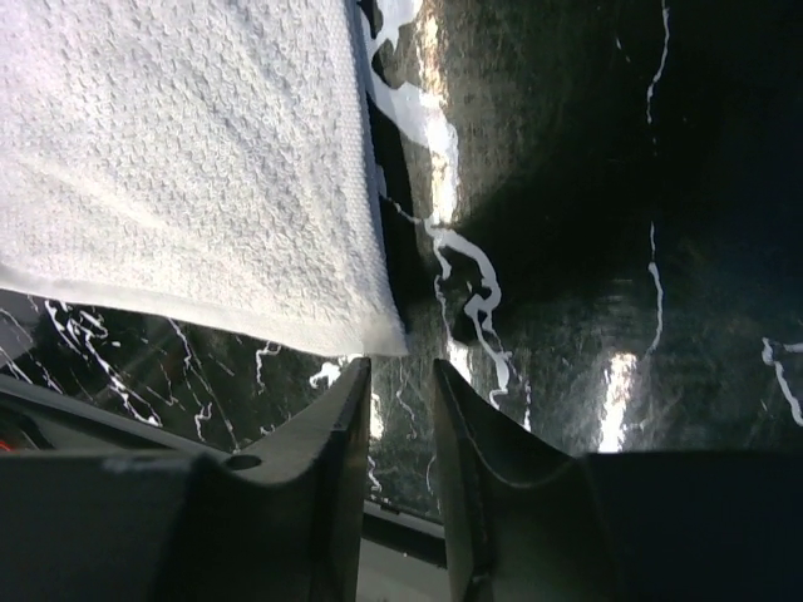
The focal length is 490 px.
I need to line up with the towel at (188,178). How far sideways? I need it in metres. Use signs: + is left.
0.065
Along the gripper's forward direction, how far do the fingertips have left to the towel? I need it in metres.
0.045
